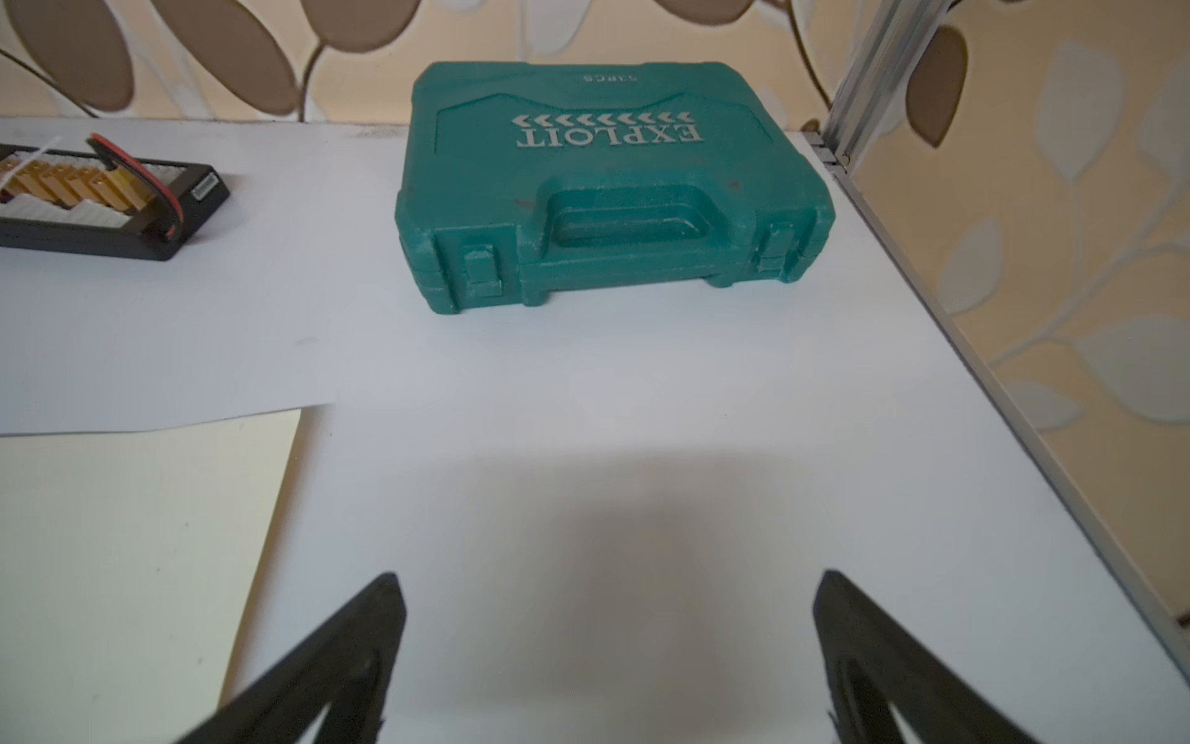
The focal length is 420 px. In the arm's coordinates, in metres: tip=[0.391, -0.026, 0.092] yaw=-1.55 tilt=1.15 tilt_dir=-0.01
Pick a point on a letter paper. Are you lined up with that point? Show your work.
Letter paper: pixel (129, 547)
Spot straight below the gripper: (589, 652)
Offset right in the picture ≈ -0.177 m
Offset up in the picture ≈ 0.029 m
Picture right, in the arm's axes = (cos(yaw), sin(yaw)) = (cos(-1.55), sin(-1.55)) = (0.021, -1.000)
Picture up, in the arm's axes = (-sin(yaw), cos(yaw)) = (1.000, 0.021)
Move = offset right * picture right + offset up * picture up = -0.177 * (0.021, -1.000) + 0.029 * (1.000, 0.021) = (0.025, 0.178) m
New position = tip + move = (0.391, -0.026) + (0.025, 0.178) = (0.416, 0.152) m
Distance to move = sqrt(0.025^2 + 0.178^2) = 0.180 m
Lined up (within 0.02 m)? 0.180 >= 0.02, so no
